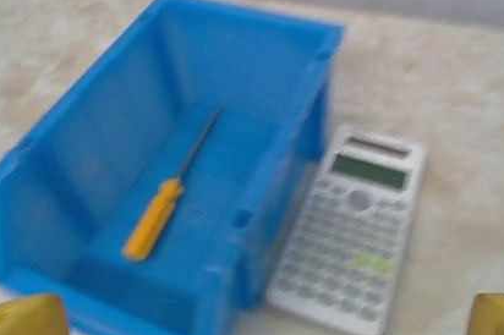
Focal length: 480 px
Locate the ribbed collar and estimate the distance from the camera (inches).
Not in view
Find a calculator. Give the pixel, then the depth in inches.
(351, 230), 13.6 in
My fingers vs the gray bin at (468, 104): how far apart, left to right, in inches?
Gray bin not found
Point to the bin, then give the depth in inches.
(76, 163), 12.8 in
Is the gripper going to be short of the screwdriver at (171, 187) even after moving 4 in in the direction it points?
Yes
